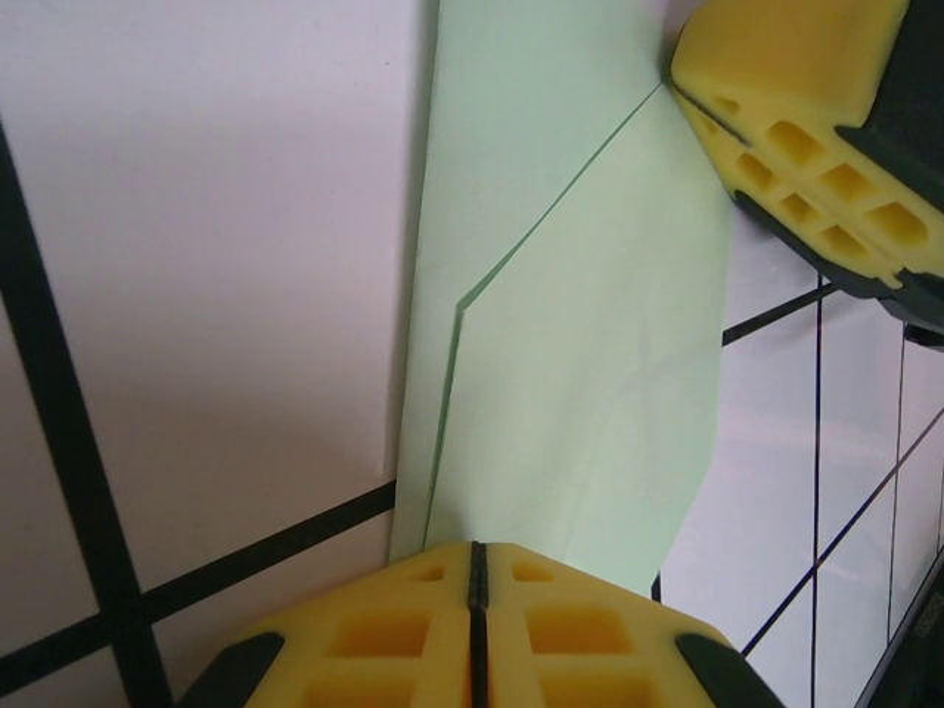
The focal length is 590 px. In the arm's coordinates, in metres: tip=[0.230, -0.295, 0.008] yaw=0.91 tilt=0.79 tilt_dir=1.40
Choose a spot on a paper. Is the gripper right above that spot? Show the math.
Paper: at (533, 95)
Where the gripper would land: (465, 563)
Gap right in the image ≈ 0.014 m
Gap up in the image ≈ 0.077 m
Image right, in the arm's axes = (cos(yaw), sin(yaw)) = (cos(0.91), sin(0.91)) = (0.614, 0.790)
Image up, in the arm's axes = (-sin(yaw), cos(yaw)) = (-0.790, 0.614)
Move = gap right · image right + gap up · image up = 0.014 · (0.614, 0.790) + 0.077 · (-0.790, 0.614) = (-0.052, 0.058) m
Target = tip + move = (0.230, -0.295) + (-0.052, 0.058) = (0.178, -0.237) m
Distance to move = √((-0.052)² + 0.058²) = 0.078 m
Lined up (within 0.02 m)? 0.078 ≥ 0.02, so no
